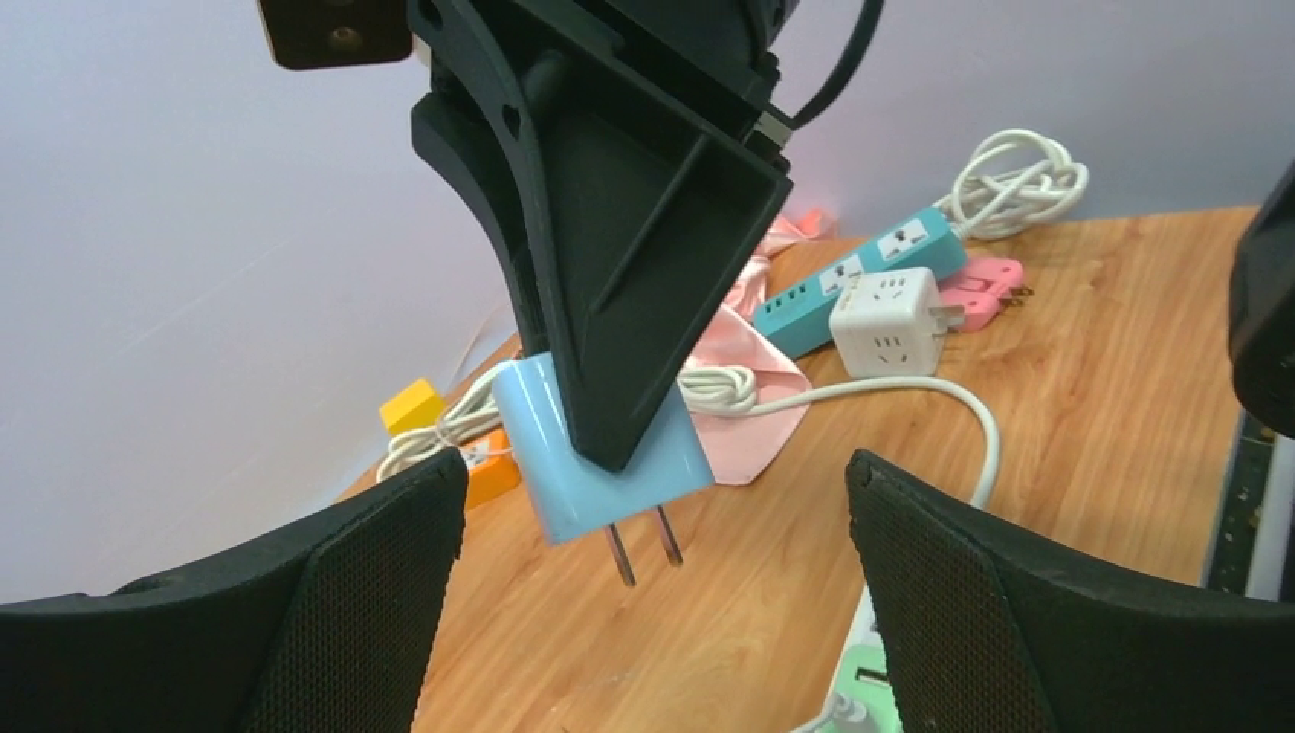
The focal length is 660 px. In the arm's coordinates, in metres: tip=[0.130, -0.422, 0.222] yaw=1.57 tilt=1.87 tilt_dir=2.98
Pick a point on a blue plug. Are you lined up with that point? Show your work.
Blue plug: pixel (587, 497)
Where the gripper would land if lowered vertically: (655, 455)
Error right in the image ≈ -0.017 m
Error up in the image ≈ -0.007 m
Image right, in the arm's axes = (cos(yaw), sin(yaw)) = (cos(1.57), sin(1.57)) = (0.001, 1.000)
Image up, in the arm's axes = (-sin(yaw), cos(yaw)) = (-1.000, 0.001)
Move = error right × image right + error up × image up = -0.017 × (0.001, 1.000) + (-0.007) × (-1.000, 0.001) = (0.007, -0.017) m
Goal = tip + move = (0.130, -0.422) + (0.007, -0.017) = (0.137, -0.439) m
Length of the move = √(0.007² + (-0.017)²) = 0.018 m
Lined up (within 0.02 m)? 0.018 < 0.02, so yes
